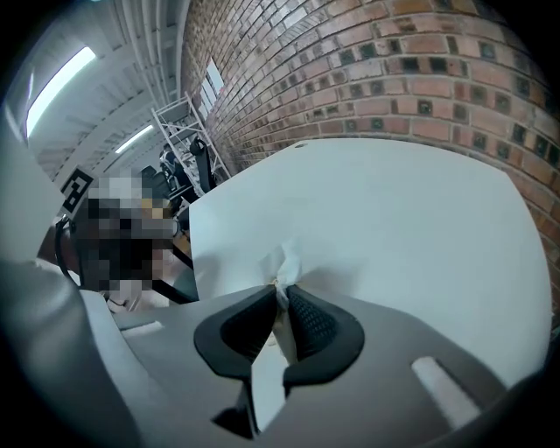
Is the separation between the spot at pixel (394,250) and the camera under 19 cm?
yes
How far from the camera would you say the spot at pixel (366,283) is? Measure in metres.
0.10 m
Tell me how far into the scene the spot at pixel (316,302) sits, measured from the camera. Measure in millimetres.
72 mm
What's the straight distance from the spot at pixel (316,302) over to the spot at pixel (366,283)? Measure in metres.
0.06 m
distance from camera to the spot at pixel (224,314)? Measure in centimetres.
6 cm
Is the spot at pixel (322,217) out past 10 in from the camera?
no
